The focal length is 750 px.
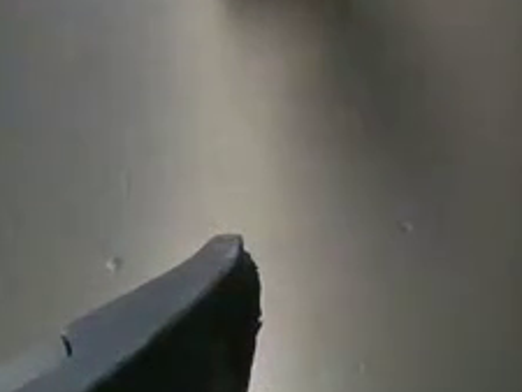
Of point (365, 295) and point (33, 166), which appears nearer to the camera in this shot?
point (365, 295)

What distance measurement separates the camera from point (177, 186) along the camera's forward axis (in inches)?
12.16

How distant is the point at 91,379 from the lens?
71 mm

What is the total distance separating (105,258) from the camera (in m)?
0.301

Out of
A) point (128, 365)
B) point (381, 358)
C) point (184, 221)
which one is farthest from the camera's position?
point (184, 221)

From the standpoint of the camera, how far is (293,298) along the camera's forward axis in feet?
0.924

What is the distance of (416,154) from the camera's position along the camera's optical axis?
29.8cm

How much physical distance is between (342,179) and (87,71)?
121mm

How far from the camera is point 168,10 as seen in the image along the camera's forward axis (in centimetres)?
34.6

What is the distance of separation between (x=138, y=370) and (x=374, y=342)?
0.669 ft

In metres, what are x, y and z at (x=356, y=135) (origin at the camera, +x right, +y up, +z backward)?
(0.039, 0.024, -0.306)

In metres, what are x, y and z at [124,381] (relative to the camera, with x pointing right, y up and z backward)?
(-0.012, -0.017, -0.073)

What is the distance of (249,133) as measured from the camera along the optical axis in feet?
1.030

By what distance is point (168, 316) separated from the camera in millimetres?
83

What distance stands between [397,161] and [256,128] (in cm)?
5.9

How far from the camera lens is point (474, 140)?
29.6 cm

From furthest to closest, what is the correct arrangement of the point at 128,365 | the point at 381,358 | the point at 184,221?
the point at 184,221, the point at 381,358, the point at 128,365

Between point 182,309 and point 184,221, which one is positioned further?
point 184,221

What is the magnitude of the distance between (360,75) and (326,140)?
0.034 metres

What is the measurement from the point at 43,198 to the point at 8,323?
4.9cm

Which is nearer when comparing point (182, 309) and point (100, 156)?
point (182, 309)

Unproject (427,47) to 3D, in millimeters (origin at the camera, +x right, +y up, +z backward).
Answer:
(72, 64, -318)
